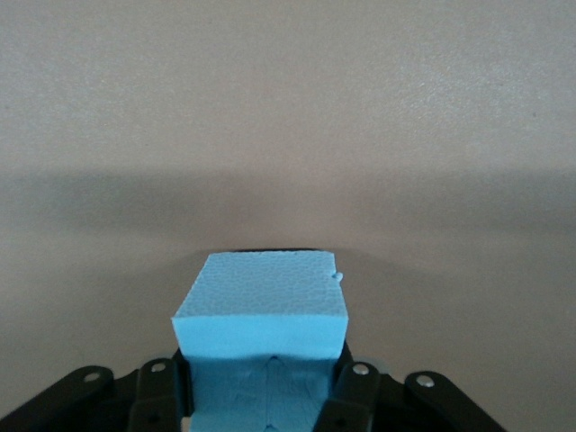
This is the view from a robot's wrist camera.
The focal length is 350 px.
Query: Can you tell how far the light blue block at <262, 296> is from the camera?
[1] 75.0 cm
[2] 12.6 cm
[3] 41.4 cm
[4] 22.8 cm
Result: [2] 12.6 cm
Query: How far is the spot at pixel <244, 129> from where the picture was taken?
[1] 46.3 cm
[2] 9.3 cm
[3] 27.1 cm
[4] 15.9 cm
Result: [4] 15.9 cm
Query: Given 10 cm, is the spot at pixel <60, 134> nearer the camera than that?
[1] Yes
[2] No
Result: [2] No
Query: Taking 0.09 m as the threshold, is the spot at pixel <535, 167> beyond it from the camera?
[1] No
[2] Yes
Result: [2] Yes
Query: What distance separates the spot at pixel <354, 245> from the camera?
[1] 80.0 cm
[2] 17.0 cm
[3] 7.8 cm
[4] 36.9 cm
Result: [2] 17.0 cm
